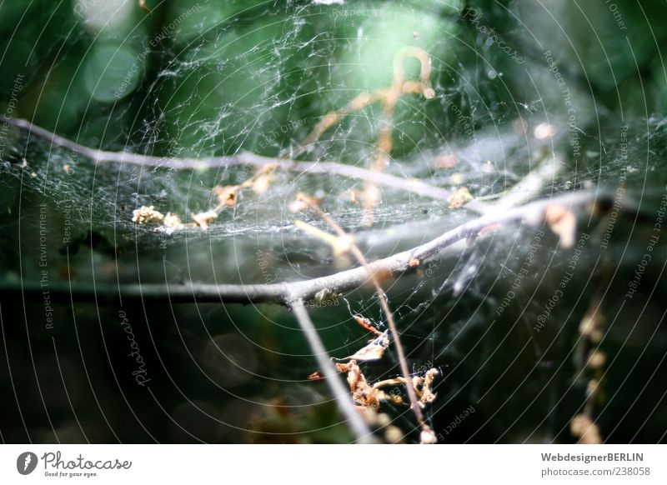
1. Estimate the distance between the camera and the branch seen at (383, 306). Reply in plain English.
Maybe 17.7 cm.
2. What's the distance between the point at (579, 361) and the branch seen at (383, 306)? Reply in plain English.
Close to 7.5 cm.
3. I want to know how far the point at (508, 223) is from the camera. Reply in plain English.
The point at (508, 223) sits about 18.0 cm away.
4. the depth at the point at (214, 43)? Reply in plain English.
17.4 cm from the camera.
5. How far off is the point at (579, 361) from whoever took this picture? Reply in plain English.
Around 18.3 cm.
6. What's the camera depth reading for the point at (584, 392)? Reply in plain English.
About 18.5 cm from the camera.
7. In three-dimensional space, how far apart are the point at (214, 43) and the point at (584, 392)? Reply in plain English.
They're about 18.3 cm apart.
